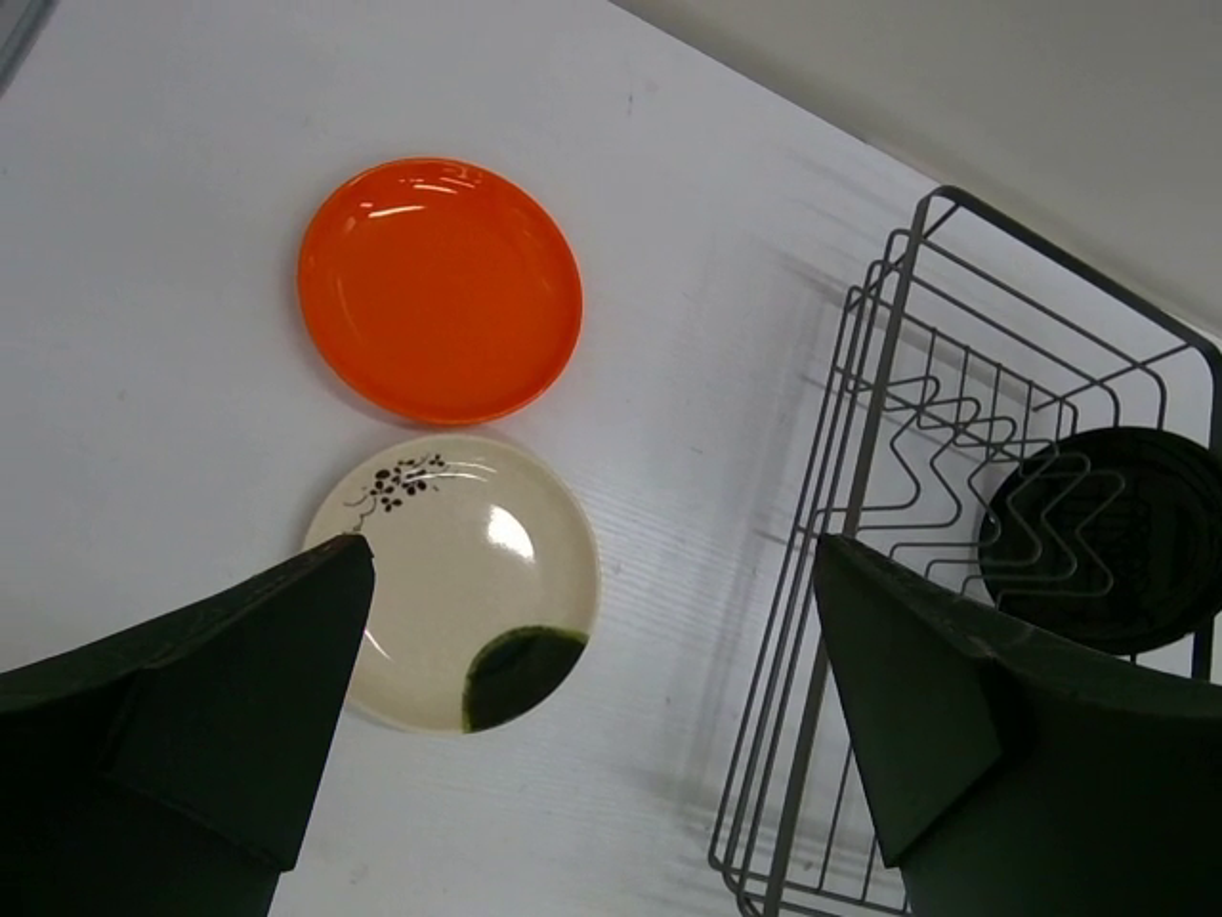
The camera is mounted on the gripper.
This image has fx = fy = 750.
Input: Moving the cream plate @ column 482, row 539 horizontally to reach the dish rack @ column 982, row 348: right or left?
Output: Right
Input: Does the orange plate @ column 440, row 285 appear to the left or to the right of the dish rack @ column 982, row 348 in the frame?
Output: Left
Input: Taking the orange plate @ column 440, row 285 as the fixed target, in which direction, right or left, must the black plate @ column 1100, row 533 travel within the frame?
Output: Left
